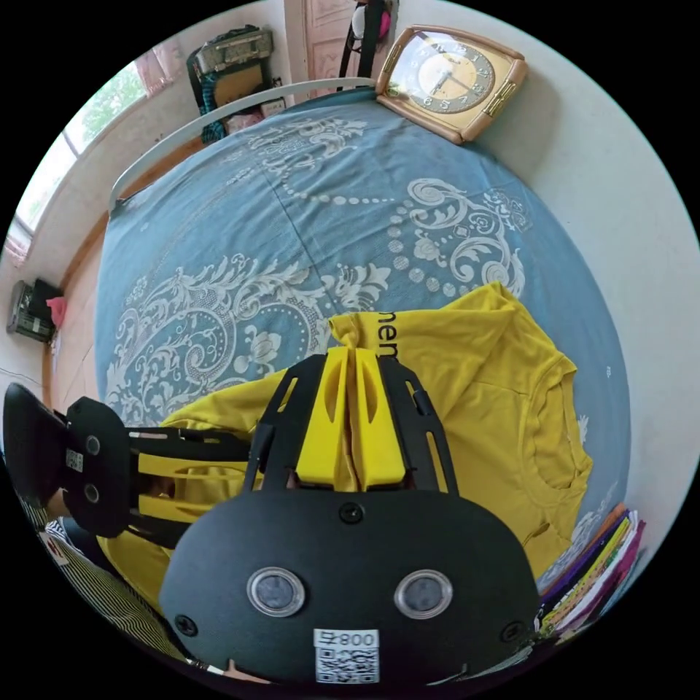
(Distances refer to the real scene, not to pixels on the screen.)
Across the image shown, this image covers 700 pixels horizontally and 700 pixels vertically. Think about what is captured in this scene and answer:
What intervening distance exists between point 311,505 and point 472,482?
0.861ft

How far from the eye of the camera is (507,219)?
0.275m

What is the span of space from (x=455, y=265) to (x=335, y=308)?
0.184 metres

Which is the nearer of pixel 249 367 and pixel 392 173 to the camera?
pixel 249 367

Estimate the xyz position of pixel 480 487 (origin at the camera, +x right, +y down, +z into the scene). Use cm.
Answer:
(16.9, 17.6, 20.7)

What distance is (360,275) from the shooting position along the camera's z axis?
0.252 metres

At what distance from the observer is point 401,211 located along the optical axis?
272 millimetres

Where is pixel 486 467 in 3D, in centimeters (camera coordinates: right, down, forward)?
(17.5, 14.7, 21.2)

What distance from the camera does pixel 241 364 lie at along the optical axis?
232mm

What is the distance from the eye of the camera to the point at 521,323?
0.236 meters

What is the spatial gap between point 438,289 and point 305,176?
31.6 cm

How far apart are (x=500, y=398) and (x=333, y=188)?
1.352 feet

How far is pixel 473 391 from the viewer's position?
0.225 meters

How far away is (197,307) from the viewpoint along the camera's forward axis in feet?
0.792

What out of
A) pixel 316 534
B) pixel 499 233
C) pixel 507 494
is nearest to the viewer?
pixel 316 534

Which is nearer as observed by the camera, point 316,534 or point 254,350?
point 316,534

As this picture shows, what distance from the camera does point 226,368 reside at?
23.1 centimetres

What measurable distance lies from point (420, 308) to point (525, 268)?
9.08 inches

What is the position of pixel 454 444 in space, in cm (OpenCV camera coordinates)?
(12.1, 10.7, 21.5)

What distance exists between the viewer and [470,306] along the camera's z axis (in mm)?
236

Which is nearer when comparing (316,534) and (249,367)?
(316,534)

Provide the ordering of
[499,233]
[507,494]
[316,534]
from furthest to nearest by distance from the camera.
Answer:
1. [499,233]
2. [507,494]
3. [316,534]

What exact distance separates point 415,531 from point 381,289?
9.69 inches
